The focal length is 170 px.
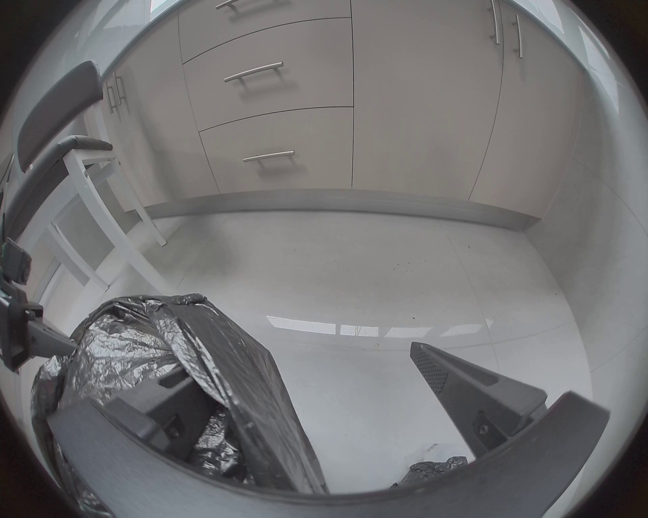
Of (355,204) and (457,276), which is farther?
(355,204)

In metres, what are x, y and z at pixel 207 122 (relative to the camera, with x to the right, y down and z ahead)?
(-0.334, -0.392, 0.360)

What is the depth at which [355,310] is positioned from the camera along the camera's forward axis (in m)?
0.350

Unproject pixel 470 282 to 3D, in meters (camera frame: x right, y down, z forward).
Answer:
(0.381, 0.061, 0.370)

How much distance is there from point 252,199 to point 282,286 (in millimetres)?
398

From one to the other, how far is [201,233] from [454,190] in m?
0.872

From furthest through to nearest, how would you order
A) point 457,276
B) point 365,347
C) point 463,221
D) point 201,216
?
1. point 201,216
2. point 463,221
3. point 457,276
4. point 365,347

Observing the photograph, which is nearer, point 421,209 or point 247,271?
point 247,271

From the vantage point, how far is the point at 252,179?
0.497 m

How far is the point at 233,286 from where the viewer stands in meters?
0.405

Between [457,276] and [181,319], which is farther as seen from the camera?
[457,276]

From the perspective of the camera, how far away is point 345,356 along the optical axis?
287 millimetres

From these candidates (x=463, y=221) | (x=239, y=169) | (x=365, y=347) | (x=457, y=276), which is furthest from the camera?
(x=463, y=221)

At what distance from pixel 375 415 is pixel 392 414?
28 millimetres

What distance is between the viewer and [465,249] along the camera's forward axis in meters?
0.450

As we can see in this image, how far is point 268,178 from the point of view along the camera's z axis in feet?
1.612

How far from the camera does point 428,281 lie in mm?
385

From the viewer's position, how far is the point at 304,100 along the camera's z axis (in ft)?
1.061

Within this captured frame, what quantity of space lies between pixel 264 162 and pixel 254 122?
11.5 centimetres

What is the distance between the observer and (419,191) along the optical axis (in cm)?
45.2

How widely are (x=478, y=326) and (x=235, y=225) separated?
0.776 meters

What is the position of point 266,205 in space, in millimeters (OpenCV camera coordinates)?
(-219, -204, 637)

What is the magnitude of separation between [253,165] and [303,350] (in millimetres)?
505
